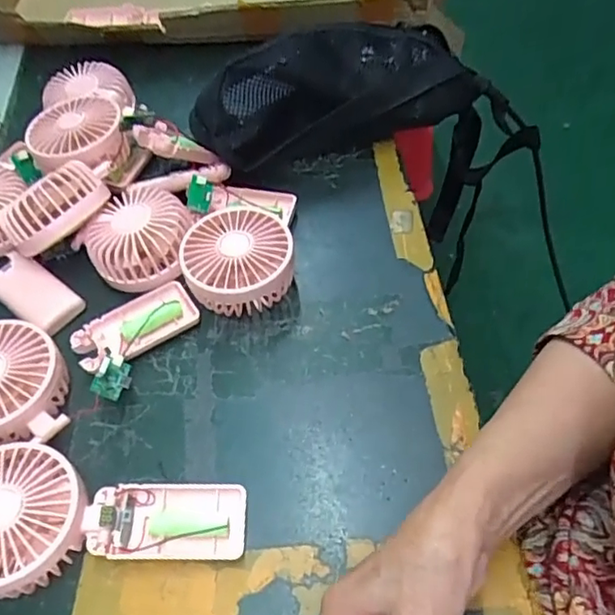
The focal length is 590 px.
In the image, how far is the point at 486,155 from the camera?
661 millimetres

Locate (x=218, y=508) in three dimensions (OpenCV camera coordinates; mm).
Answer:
(-56, 126, 363)

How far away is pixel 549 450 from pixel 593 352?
0.227 ft

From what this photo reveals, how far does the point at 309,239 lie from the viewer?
51.6 cm

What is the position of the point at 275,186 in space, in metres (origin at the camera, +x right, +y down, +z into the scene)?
(-0.030, -0.110, 0.548)

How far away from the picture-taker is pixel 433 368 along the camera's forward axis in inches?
16.92

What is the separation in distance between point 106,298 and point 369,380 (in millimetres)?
236

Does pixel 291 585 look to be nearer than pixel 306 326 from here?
Yes

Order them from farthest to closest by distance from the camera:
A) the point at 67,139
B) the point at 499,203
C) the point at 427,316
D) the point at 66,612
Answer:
the point at 499,203, the point at 67,139, the point at 427,316, the point at 66,612

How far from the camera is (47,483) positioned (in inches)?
13.91

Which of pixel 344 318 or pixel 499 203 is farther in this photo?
pixel 499 203

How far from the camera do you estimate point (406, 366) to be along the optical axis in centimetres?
43.6

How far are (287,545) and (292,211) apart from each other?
11.17 inches

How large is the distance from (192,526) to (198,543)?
0.037 feet

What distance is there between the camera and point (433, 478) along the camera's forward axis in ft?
1.253

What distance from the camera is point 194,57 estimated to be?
719mm

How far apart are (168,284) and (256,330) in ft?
0.273

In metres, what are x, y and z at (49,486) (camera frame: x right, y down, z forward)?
(-0.156, 0.108, 0.352)

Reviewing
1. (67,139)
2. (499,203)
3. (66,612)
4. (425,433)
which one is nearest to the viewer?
(66,612)

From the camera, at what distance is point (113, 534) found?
0.352m

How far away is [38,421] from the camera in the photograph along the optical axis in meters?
0.395

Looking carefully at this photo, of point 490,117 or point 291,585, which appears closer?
point 291,585

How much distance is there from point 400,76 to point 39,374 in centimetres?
38.7
